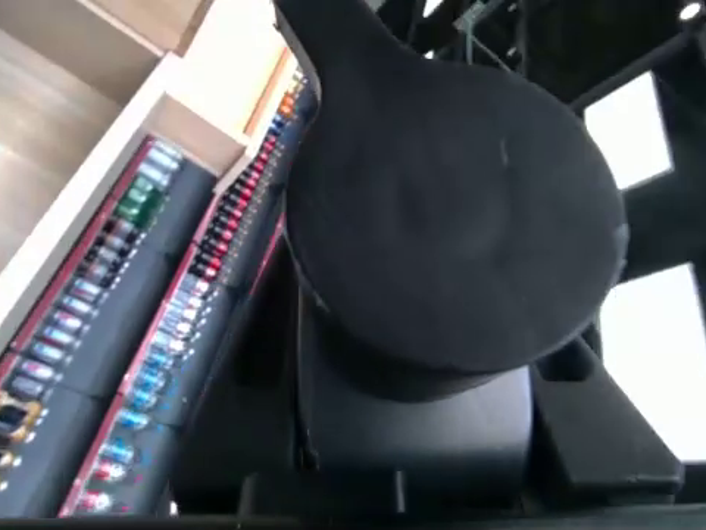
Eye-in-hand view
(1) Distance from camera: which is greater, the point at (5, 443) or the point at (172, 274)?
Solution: The point at (172, 274).
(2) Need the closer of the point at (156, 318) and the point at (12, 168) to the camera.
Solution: The point at (12, 168).
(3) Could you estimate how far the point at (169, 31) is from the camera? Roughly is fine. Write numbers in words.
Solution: Seventy-one centimetres.
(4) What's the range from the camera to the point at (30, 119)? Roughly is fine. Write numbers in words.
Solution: Seventy-one centimetres.
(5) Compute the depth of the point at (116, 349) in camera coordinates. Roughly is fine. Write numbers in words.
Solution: Seventy-four centimetres.
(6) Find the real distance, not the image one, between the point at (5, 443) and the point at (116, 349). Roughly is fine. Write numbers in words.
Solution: Eighteen centimetres.
